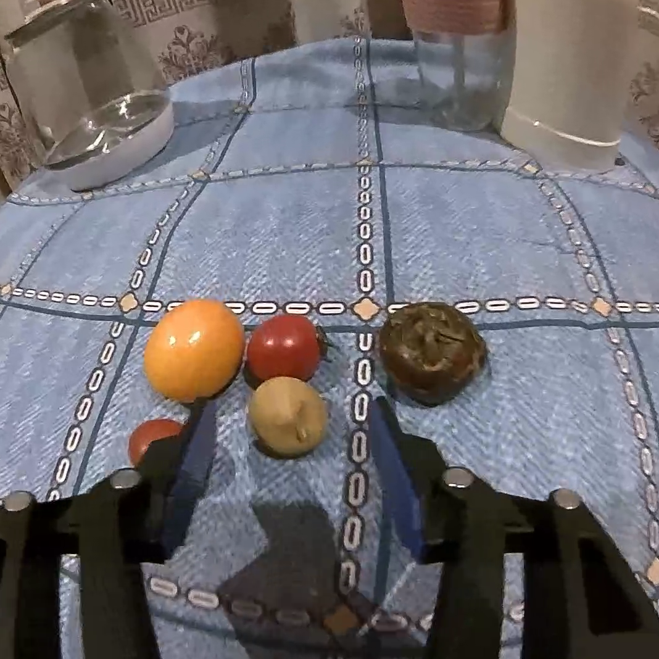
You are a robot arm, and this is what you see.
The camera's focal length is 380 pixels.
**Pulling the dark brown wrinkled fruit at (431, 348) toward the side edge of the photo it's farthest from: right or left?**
left

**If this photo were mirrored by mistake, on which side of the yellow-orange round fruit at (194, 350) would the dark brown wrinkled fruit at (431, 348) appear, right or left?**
left

